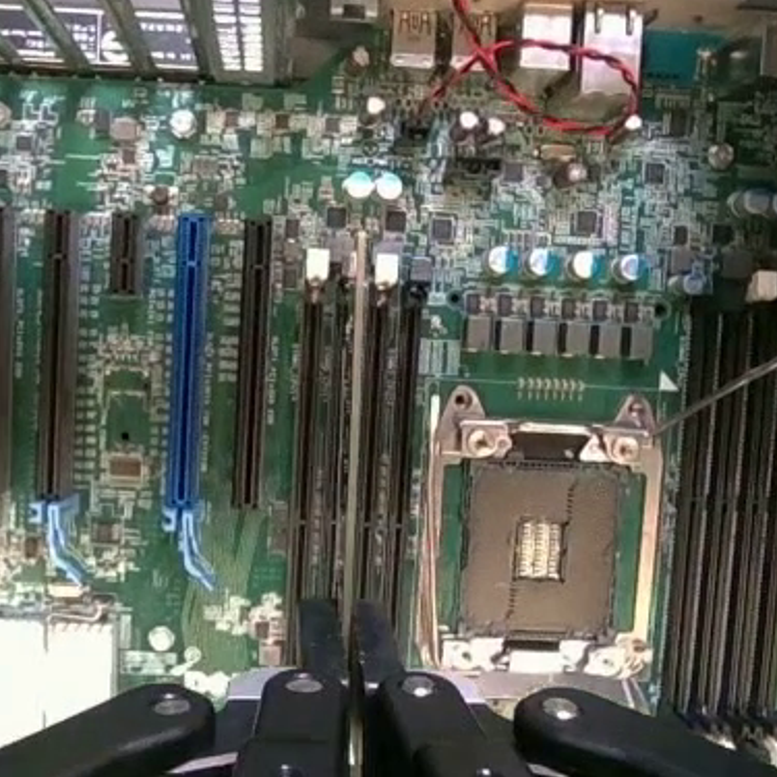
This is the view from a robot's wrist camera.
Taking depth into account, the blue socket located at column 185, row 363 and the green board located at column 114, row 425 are 32 mm apart.
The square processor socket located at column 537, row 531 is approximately 49 mm in width.
